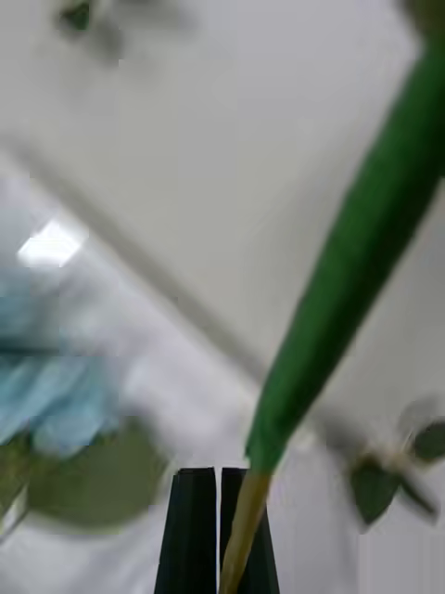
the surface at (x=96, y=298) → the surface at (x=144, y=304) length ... 3.7 centimeters.
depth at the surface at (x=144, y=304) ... 28.5 centimeters.
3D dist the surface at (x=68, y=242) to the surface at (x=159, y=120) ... 11.8 centimeters.
